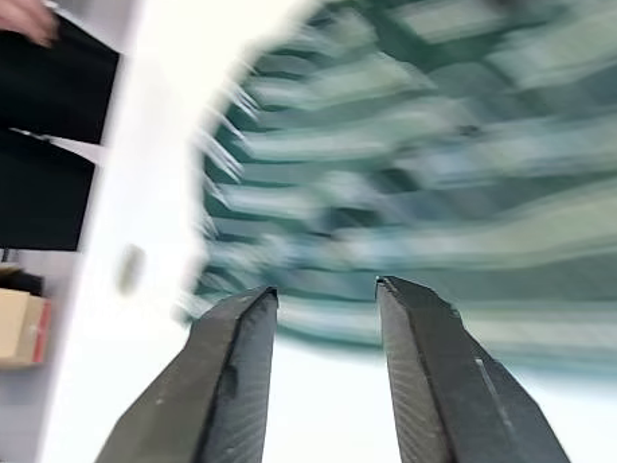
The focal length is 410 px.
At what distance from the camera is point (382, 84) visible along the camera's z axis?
251 millimetres

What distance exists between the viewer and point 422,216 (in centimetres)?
20.2

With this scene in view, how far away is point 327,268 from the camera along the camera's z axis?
22.7cm

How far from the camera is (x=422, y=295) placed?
8.2cm

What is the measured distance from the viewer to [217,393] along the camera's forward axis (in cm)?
5.8

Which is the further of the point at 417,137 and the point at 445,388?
the point at 417,137

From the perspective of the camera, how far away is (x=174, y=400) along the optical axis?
58 millimetres

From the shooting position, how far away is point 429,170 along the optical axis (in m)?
0.205

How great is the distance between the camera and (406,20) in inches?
9.75

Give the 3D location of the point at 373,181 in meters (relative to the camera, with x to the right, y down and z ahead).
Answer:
(0.035, -0.027, 0.226)

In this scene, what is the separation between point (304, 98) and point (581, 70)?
16.1cm

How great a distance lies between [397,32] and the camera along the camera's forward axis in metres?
0.251

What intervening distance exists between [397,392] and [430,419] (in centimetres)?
1.8

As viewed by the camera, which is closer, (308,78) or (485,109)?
(485,109)

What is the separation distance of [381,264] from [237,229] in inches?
4.79

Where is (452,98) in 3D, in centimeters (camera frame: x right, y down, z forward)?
(7.2, -6.6, 21.5)

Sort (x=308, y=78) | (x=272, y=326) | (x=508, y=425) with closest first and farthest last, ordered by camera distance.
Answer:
(x=508, y=425) < (x=272, y=326) < (x=308, y=78)

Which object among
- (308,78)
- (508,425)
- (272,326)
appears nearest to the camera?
(508,425)

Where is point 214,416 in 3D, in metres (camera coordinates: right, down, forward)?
(-0.014, 0.027, 0.056)

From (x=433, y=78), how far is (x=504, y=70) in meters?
0.037

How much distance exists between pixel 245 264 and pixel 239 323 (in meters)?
0.204

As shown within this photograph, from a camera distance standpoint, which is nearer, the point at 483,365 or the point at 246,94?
the point at 483,365

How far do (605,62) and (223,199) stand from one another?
0.748 ft
